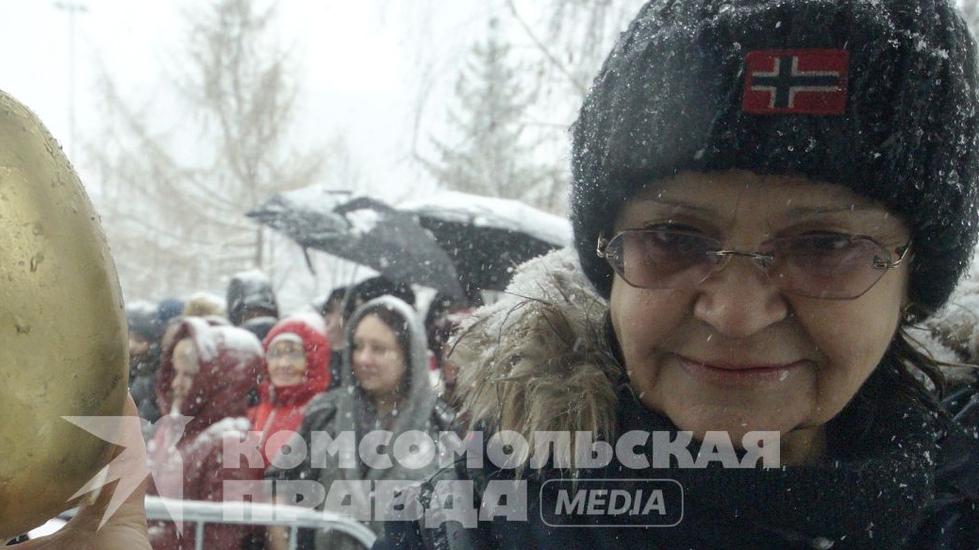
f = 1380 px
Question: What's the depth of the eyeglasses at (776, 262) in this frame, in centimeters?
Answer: 70.6 cm

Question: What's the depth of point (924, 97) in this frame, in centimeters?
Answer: 70.8 cm

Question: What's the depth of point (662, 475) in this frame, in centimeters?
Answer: 72.9 cm

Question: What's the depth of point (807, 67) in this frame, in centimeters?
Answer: 69.1 cm

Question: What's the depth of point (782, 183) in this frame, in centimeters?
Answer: 70.1 cm

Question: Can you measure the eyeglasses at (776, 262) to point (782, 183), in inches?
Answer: 1.6 in

